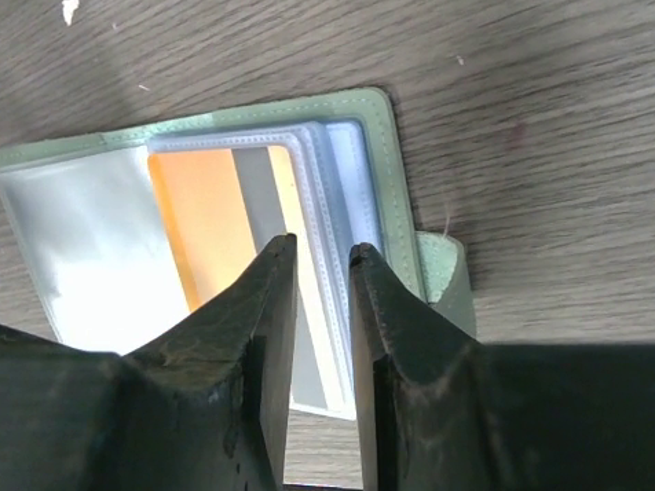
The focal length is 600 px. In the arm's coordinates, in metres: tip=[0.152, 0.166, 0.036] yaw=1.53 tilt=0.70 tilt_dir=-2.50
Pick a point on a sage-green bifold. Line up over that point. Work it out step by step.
Sage-green bifold: pixel (379, 143)
Going straight down, the gripper lands at: (353, 228)
Offset right in the image ≈ 0.004 m
Offset up in the image ≈ 0.024 m
Image right, in the arm's axes = (cos(yaw), sin(yaw)) = (cos(1.53), sin(1.53)) = (0.041, 0.999)
Image up, in the arm's axes = (-sin(yaw), cos(yaw)) = (-0.999, 0.041)
Move = offset right * image right + offset up * image up = 0.004 * (0.041, 0.999) + 0.024 * (-0.999, 0.041) = (-0.024, 0.005) m
Goal = tip + move = (0.152, 0.166) + (-0.024, 0.005) = (0.128, 0.171) m
Distance to move = sqrt((-0.024)^2 + 0.005^2) = 0.025 m
Lined up to begin with (within 0.02 m)? 0.025 >= 0.02, so no
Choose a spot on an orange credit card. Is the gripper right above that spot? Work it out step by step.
Orange credit card: pixel (204, 211)
Going straight down, the gripper lands at: (353, 228)
Offset right in the image ≈ -0.047 m
Offset up in the image ≈ -0.002 m
Image right, in the arm's axes = (cos(yaw), sin(yaw)) = (cos(1.53), sin(1.53)) = (0.041, 0.999)
Image up, in the arm's axes = (-sin(yaw), cos(yaw)) = (-0.999, 0.041)
Move = offset right * image right + offset up * image up = -0.047 * (0.041, 0.999) + (-0.002) * (-0.999, 0.041) = (0.000, -0.047) m
Goal = tip + move = (0.152, 0.166) + (0.000, -0.047) = (0.152, 0.119) m
Distance to move = sqrt(0.000^2 + (-0.047)^2) = 0.047 m
Lined up (within 0.02 m)? 0.047 >= 0.02, so no
